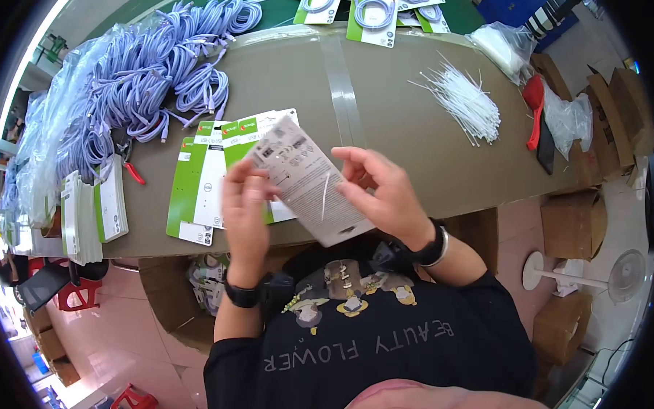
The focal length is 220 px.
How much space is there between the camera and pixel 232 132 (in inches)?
13.21

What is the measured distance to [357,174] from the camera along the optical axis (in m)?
0.270

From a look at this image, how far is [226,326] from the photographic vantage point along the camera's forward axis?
0.278m

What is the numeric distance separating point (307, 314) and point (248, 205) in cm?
14.9

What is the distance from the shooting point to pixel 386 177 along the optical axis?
8.77 inches

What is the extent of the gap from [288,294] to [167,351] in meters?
1.597

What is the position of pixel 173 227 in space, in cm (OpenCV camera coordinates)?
(-26.9, 4.1, 32.2)

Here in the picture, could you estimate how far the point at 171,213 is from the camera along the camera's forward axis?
32.3 cm

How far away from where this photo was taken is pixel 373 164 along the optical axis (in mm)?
227

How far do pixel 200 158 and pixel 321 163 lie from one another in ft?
0.741

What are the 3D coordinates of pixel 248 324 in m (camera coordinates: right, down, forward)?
(-0.114, 0.176, 0.277)

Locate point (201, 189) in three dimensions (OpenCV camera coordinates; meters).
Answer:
(-0.208, -0.025, 0.328)

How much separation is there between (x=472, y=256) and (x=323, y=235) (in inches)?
9.16

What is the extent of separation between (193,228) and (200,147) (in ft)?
0.456

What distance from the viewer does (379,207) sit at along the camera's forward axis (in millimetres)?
230

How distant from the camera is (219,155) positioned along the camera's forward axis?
332 mm

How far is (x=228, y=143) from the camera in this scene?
0.335 meters
